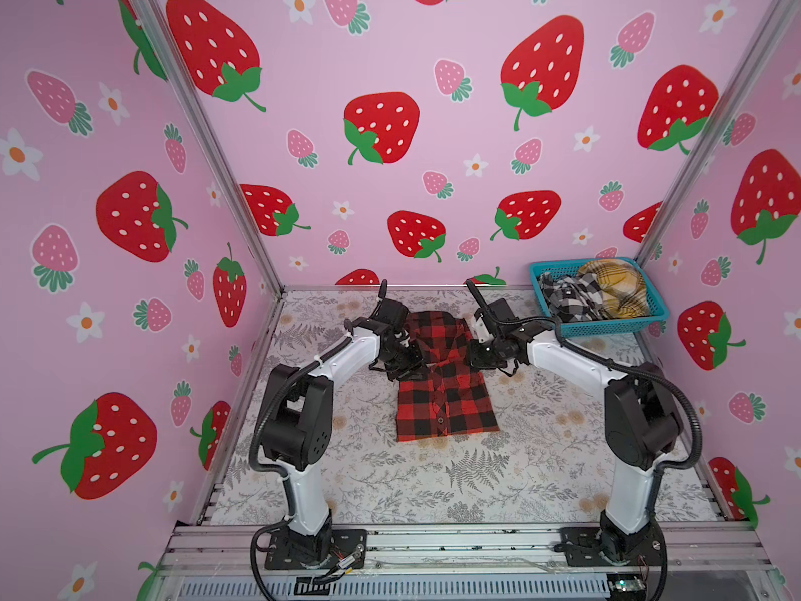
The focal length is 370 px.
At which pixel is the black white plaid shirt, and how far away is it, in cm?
(578, 298), 107.6 cm
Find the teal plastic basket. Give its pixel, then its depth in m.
(604, 296), 1.102 m
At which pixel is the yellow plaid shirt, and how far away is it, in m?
(624, 292), 1.087 m
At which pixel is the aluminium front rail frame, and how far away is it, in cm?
(204, 562), 74.0 cm
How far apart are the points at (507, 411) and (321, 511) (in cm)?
50.7
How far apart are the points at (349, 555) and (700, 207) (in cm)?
115.3
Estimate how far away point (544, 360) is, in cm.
64.4
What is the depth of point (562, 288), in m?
1.117
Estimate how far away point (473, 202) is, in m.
1.040
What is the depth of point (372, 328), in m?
0.697
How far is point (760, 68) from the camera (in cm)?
75.7
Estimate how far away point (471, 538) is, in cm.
77.6
